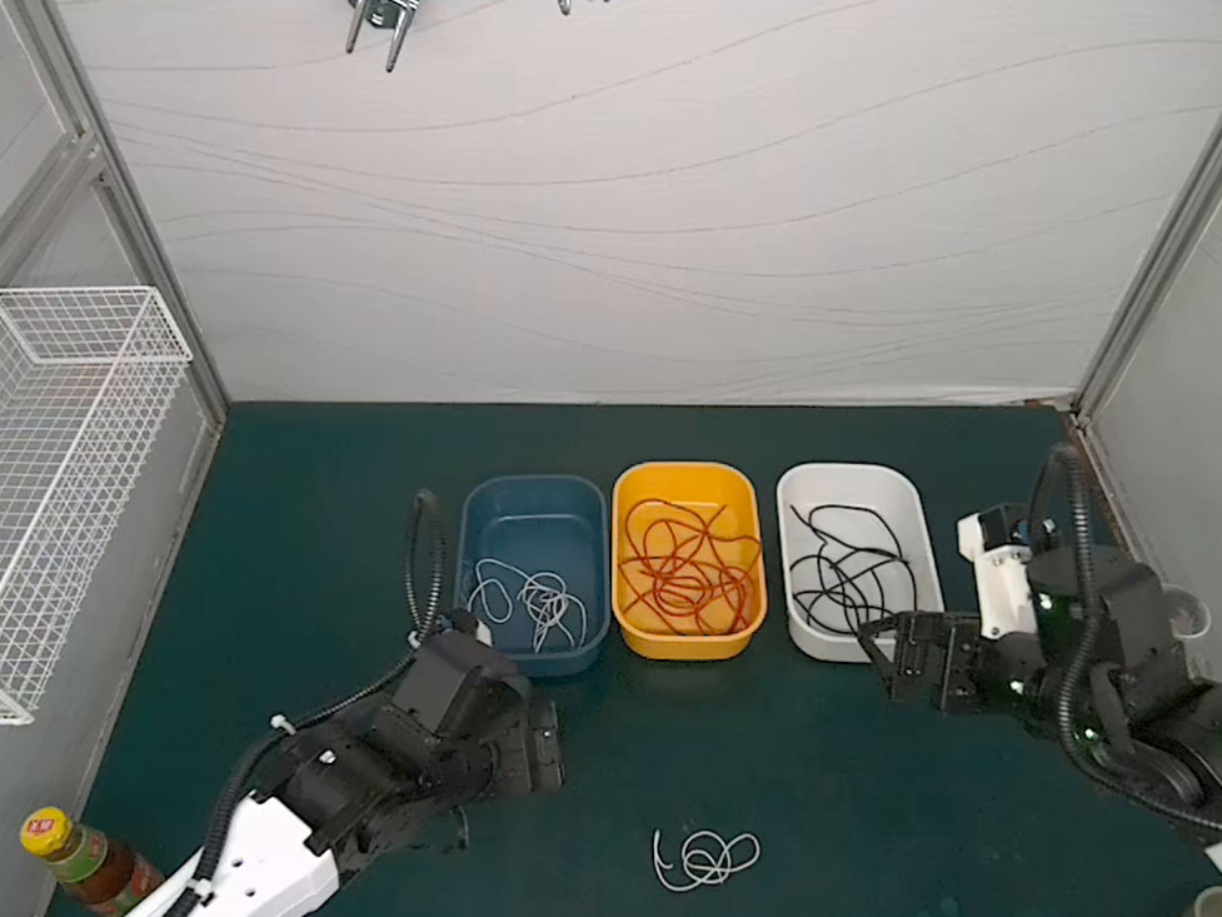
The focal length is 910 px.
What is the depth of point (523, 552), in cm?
107.4
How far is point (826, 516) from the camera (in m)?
1.11
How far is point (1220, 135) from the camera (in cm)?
96.7
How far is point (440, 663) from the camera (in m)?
0.59
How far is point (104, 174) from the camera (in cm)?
95.8
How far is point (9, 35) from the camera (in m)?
0.85
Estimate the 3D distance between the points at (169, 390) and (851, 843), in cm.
74.2
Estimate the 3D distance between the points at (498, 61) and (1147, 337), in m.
0.85
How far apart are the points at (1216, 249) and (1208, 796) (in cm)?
79.0
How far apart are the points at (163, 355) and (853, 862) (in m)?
0.77
